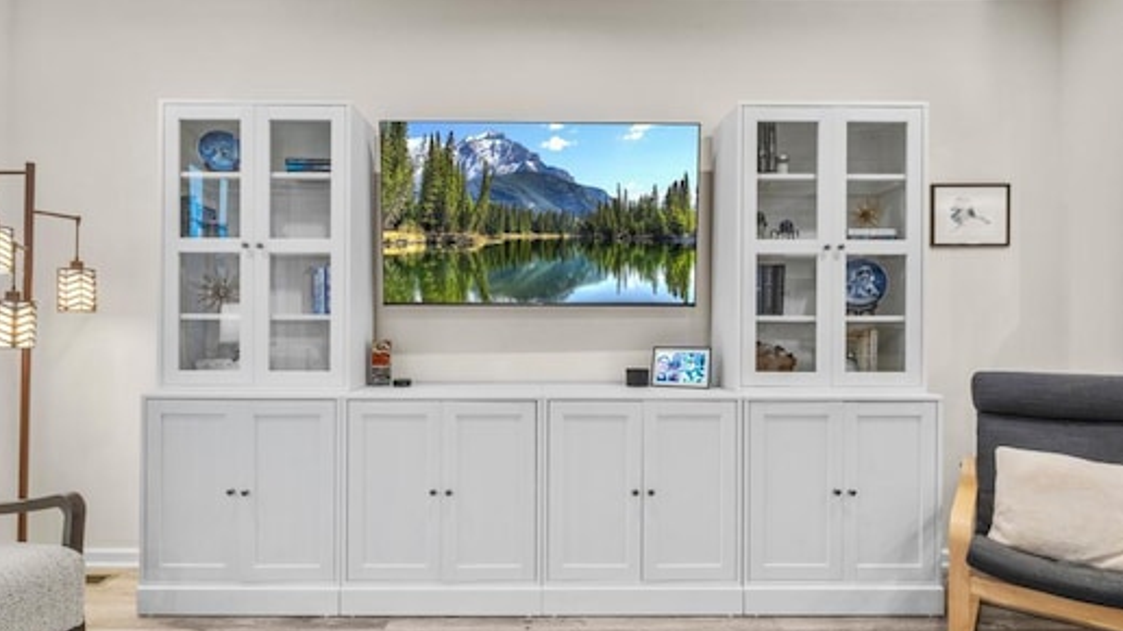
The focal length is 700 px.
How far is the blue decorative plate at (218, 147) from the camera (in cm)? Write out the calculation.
Opposite edges: (196, 149), (239, 149)
Actual size ~ 18.0 cm
Size in pixels = 239 - 196 = 43 px
Depth = focal length * actual size / size in pixels = 700 * 18.0 / 43 = 293.0 cm
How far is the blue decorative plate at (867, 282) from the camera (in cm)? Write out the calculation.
Opposite edges: (867, 257), (867, 315)
Actual size ~ 24.5 cm
Size in pixels = 315 - 257 = 58 px
Depth = focal length * actual size / size in pixels = 700 * 24.5 / 58 = 295.7 cm
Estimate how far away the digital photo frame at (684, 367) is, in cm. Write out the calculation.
Opposite edges: (650, 368), (710, 368)
Actual size ~ 27.1 cm
Size in pixels = 710 - 650 = 60 px
Depth = focal length * actual size / size in pixels = 700 * 27.1 / 60 = 316.2 cm
